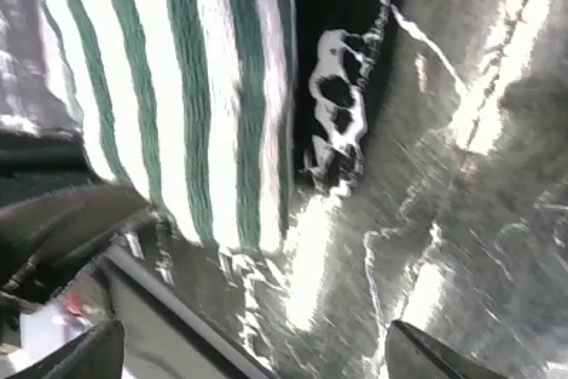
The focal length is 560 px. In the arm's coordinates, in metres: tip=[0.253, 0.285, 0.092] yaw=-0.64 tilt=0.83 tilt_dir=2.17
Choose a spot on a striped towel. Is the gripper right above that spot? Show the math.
Striped towel: at (167, 3)
Where the gripper would land: (426, 215)
Gap right in the image ≈ -0.047 m
Gap up in the image ≈ 0.073 m
Image right, in the arm's axes = (cos(yaw), sin(yaw)) = (cos(-0.64), sin(-0.64)) = (0.802, -0.597)
Image up, in the arm's axes = (-sin(yaw), cos(yaw)) = (0.597, 0.802)
Move = gap right × image right + gap up × image up = -0.047 × (0.802, -0.597) + 0.073 × (0.597, 0.802) = (0.006, 0.087) m
Goal = tip + move = (0.253, 0.285) + (0.006, 0.087) = (0.259, 0.372) m
Distance to move = √(0.006² + 0.087²) = 0.087 m
Lined up (within 0.02 m)? 0.087 ≥ 0.02, so no
